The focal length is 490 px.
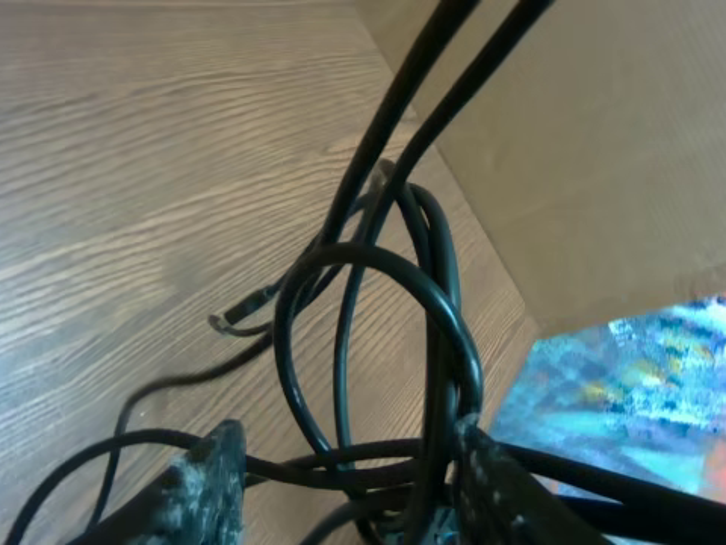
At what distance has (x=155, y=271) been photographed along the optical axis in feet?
1.369

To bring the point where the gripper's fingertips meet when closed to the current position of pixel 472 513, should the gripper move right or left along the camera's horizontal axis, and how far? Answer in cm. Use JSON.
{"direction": "right", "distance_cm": 2.1}

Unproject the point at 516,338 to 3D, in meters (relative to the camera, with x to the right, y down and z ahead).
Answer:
(0.247, 0.106, 0.794)

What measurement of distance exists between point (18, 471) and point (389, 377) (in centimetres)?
35.9

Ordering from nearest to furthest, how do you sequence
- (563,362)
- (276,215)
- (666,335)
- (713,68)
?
1. (276,215)
2. (713,68)
3. (666,335)
4. (563,362)

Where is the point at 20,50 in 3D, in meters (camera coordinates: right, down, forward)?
(-0.285, -0.185, 0.402)

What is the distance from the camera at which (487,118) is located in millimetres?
756

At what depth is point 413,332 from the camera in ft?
2.043

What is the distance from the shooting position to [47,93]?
404mm

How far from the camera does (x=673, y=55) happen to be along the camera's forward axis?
600 millimetres

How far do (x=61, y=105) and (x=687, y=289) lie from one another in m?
0.795

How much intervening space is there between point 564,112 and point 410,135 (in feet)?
0.734

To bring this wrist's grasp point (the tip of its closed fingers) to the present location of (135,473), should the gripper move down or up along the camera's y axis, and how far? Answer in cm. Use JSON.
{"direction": "down", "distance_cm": 11.3}

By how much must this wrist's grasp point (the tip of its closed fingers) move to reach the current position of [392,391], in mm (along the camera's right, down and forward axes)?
(36, 102, 467)

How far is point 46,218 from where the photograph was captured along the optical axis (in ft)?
1.221

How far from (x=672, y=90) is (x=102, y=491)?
74.0 cm

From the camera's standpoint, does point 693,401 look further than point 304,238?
Yes

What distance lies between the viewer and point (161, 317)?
408mm

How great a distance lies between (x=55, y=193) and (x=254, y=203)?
0.186m

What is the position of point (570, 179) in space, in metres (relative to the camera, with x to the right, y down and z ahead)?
(0.306, -0.137, 0.727)

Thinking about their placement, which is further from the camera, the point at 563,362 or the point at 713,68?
the point at 563,362

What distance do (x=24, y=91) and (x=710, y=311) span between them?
865 millimetres

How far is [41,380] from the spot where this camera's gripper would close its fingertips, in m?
0.329

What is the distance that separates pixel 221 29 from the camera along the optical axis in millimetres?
569

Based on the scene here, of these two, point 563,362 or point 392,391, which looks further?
point 563,362

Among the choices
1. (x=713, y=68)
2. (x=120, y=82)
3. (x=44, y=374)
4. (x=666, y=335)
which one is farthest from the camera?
(x=666, y=335)

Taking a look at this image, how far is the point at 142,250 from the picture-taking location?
41.6 cm
